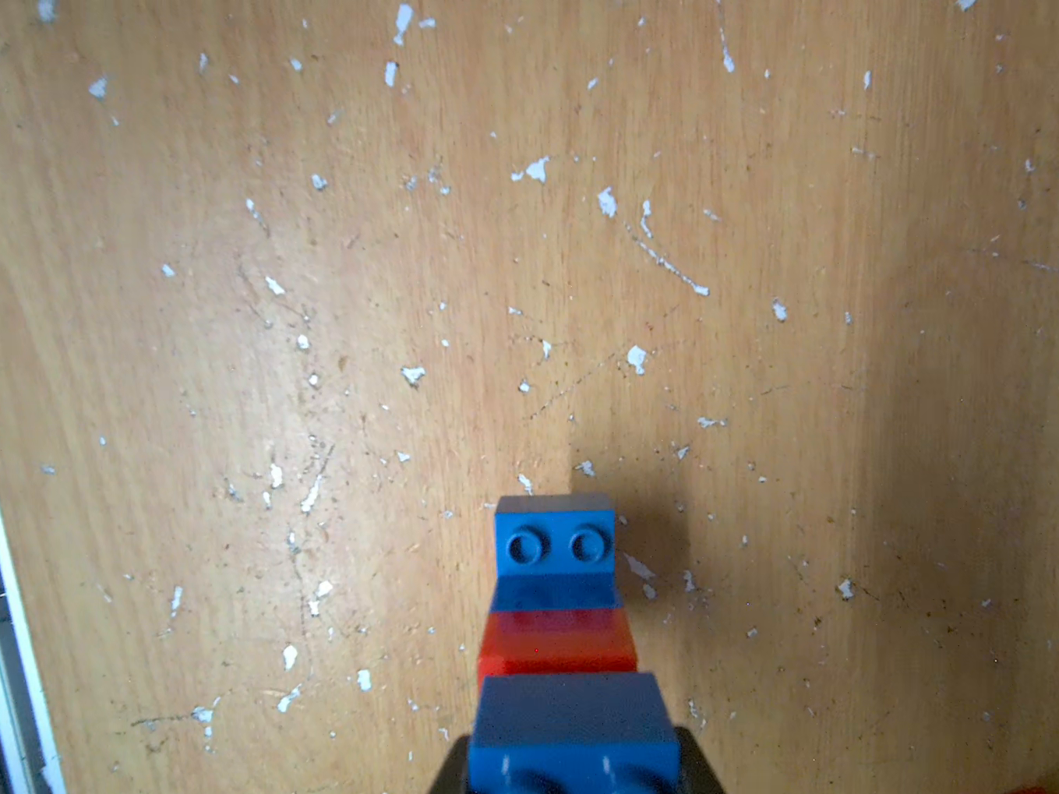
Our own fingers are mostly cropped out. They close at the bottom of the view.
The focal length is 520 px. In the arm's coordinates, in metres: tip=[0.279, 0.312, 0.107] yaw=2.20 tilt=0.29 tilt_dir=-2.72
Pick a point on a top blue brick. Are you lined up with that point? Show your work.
Top blue brick: at (554, 534)
Spot straight below the gripper: (559, 762)
Offset right in the image ≈ 0.001 m
Offset up in the image ≈ 0.027 m
Image right, in the arm's axes = (cos(yaw), sin(yaw)) = (cos(2.20), sin(2.20)) = (-0.589, 0.808)
Image up, in the arm's axes = (-sin(yaw), cos(yaw)) = (-0.808, -0.589)
Move = offset right × image right + offset up × image up = 0.001 × (-0.589, 0.808) + 0.027 × (-0.808, -0.589) = (-0.022, -0.015) m
Target = tip + move = (0.279, 0.312) + (-0.022, -0.015) = (0.257, 0.297) m
Length of the move = √((-0.022)² + (-0.015)²) = 0.027 m
Lined up (within 0.02 m)? 0.027 ≥ 0.02, so no
